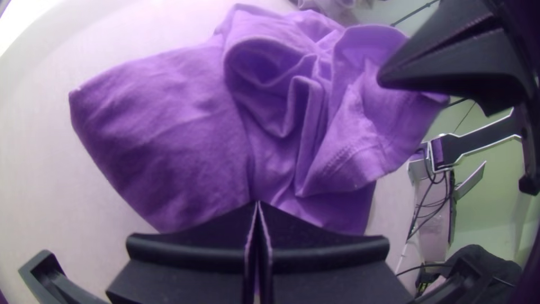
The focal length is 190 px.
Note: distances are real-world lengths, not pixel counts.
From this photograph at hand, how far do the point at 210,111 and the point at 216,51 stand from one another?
0.04 m

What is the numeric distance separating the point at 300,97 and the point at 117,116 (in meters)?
0.10

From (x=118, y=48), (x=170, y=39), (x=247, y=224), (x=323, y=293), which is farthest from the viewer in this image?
(x=170, y=39)

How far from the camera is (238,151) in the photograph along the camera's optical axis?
10.0cm

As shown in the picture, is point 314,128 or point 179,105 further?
point 314,128

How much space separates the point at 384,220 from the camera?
268 mm

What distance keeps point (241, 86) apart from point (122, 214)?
0.13 m

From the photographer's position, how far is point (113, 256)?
107 mm

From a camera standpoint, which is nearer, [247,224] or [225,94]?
[247,224]

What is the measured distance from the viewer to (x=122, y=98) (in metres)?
0.07

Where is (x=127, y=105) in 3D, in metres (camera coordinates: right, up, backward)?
(-0.057, 0.022, -0.070)

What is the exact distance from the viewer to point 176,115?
8.3 centimetres

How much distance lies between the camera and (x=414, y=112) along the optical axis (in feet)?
0.25

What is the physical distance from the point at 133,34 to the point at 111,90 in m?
0.14

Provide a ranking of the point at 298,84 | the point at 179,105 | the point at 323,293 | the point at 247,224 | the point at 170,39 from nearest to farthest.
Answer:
the point at 323,293, the point at 247,224, the point at 179,105, the point at 298,84, the point at 170,39

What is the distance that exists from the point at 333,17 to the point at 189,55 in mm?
351

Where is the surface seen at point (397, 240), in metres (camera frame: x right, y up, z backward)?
(0.287, -0.171, -0.289)

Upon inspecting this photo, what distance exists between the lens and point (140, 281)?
3.1cm

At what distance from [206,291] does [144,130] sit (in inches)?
2.68

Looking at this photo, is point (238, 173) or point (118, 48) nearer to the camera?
point (238, 173)

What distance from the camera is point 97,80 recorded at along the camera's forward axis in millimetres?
61

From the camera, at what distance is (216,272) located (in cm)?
3.7

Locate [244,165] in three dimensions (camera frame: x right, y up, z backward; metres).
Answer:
(-0.006, -0.005, -0.101)
